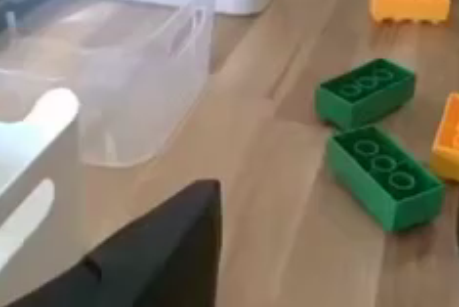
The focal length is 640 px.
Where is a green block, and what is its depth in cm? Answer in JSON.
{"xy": [399, 192], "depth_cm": 31.8}
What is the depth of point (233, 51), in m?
0.48
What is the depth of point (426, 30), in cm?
53.4
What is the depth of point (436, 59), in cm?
48.8
